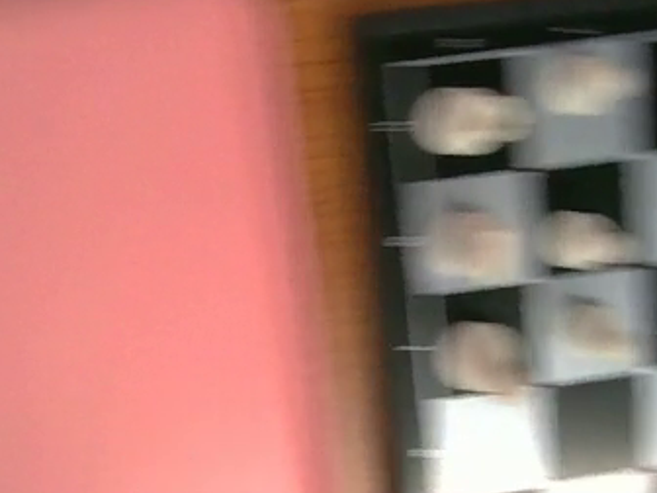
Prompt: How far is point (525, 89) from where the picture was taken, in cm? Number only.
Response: 21

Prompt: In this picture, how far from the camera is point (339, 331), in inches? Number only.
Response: 9

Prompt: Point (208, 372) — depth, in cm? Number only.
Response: 23

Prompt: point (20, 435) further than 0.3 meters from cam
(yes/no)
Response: no

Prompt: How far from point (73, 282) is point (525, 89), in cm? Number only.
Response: 14

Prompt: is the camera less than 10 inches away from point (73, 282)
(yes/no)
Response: yes

